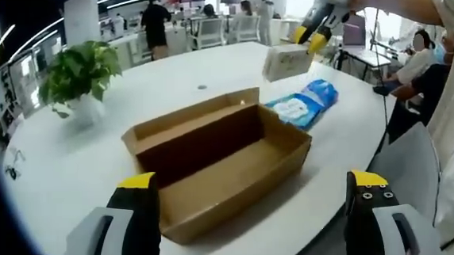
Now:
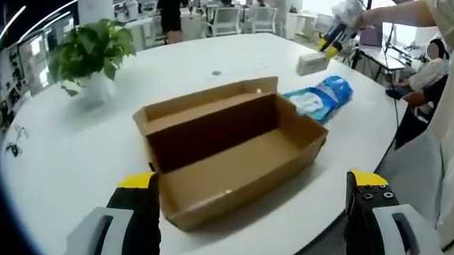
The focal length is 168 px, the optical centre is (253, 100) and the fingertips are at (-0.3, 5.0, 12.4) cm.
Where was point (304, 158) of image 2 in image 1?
[288, 167]
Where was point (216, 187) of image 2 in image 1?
[207, 199]
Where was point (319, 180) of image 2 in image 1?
[307, 187]
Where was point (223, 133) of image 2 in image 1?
[210, 147]
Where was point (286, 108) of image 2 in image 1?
[269, 117]
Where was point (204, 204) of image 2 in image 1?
[196, 217]
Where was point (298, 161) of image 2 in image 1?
[283, 171]
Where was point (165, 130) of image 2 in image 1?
[154, 148]
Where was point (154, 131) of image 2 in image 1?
[143, 149]
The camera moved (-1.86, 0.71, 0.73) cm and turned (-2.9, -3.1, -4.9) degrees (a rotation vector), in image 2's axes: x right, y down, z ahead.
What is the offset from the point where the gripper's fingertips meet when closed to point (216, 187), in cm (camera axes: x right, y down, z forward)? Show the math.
Same point in image 1: (207, 199)
Lens distortion: too large to triangulate
Depth ≈ 26.7 cm
Right of the camera ≈ -6.5 cm
Down from the camera ≈ 15.5 cm
From the fingertips = (right, down, depth) - fingertips = (-6.5, 15.5, 26.7) - (-0.3, 5.0, 12.4) = (-6.2, 10.5, 14.3) cm
If I closed now, would that point be between the fingertips? no
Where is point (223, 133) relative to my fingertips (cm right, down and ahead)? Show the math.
Same point in image 1: (210, 147)
Lens distortion: small
Corrected for the turn = (210, 147) rotated by (2.9, 3.1, 4.9) degrees = (217, 134)
Shift in x = 217 - 223 = -6 px, too small to triangulate
Depth ≈ 33.9 cm
Right of the camera = (x - centre x) × depth / focal length = (223 - 253) × 33.9 / 168 = -6.1 cm
Down from the camera = (y - centre y) × depth / focal length = (133 - 100) × 33.9 / 168 = 6.7 cm
From the fingertips = (right, down, depth) - fingertips = (-6.1, 6.7, 33.9) - (-0.3, 5.0, 12.4) = (-5.8, 1.7, 21.5) cm
If I closed now, would that point be between the fingertips? no
